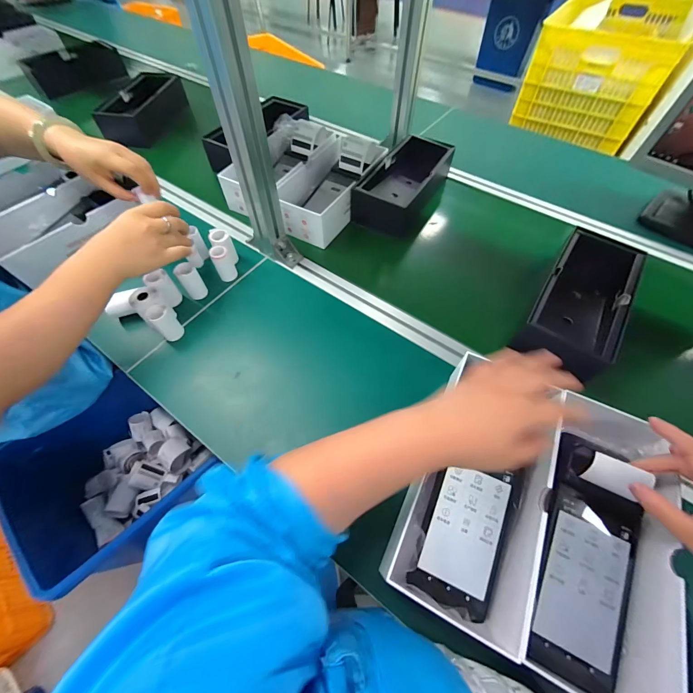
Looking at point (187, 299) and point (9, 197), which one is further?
point (9, 197)

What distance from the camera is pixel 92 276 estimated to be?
14.55 inches

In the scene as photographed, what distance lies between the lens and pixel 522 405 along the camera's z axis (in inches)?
10.54

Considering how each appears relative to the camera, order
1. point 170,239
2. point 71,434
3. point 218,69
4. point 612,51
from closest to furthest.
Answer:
point 218,69 < point 170,239 < point 71,434 < point 612,51

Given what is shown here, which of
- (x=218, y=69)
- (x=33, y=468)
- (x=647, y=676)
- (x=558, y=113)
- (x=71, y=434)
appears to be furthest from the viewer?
(x=558, y=113)

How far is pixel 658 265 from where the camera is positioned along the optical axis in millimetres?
645

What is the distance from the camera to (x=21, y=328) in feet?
1.074

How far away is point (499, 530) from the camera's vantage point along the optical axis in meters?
0.323

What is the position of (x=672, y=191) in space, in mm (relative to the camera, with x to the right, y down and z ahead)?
(706, -336, 664)

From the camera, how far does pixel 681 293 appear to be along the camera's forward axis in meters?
0.620

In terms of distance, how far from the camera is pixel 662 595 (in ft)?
0.928

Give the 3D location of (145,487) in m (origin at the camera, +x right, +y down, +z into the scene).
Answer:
(-0.414, 0.292, 0.633)

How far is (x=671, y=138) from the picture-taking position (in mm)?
572

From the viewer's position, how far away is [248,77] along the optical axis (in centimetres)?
36.3

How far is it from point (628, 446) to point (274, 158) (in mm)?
804

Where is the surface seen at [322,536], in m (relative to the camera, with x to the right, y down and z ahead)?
(-0.021, 0.166, 0.269)

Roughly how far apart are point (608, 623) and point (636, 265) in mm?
484

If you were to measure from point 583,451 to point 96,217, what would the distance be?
0.803m

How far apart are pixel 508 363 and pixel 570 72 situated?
1536 mm

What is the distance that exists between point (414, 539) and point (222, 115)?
550 millimetres

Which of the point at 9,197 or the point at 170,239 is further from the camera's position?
the point at 9,197

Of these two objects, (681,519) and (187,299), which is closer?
(681,519)

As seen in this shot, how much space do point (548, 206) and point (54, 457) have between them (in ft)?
3.799
